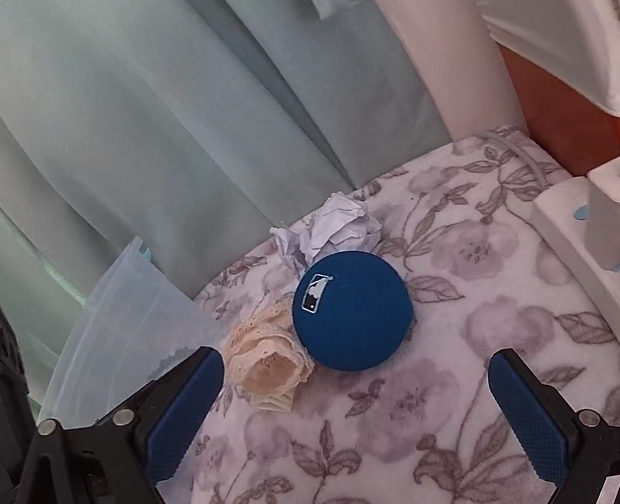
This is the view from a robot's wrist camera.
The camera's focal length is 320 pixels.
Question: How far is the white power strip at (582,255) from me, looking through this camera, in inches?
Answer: roughly 5.0 in

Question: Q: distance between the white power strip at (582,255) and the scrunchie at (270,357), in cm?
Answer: roughly 19.8 cm

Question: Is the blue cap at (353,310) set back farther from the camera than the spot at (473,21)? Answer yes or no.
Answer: no

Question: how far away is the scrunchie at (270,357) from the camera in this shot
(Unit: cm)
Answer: roughly 19.3 cm

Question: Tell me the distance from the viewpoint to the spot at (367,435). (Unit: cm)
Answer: roughly 18.2 cm

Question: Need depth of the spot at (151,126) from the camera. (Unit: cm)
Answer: roughly 32.4 cm

